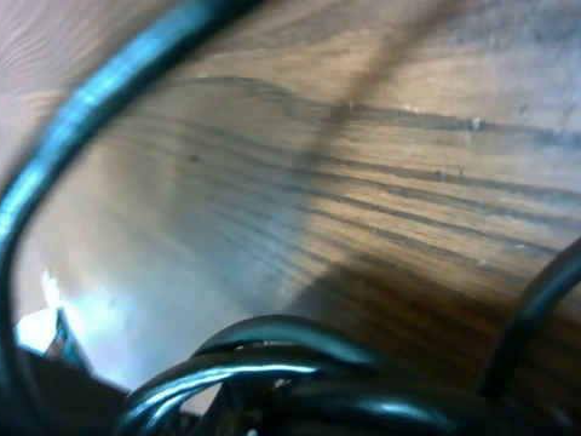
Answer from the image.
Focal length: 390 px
farther from camera (the spot at (x=373, y=114) vs the spot at (x=113, y=343)):
The spot at (x=113, y=343)
the spot at (x=351, y=96) distance to camera:
74 mm
depth of the spot at (x=500, y=259):
62 mm
camera range to the spot at (x=390, y=69):
67 mm
the spot at (x=326, y=191) z-depth:
88 mm
the spot at (x=164, y=216) z-depth:
170 mm
true distance the spot at (x=390, y=69) to the spot at (x=500, y=259):
36 mm
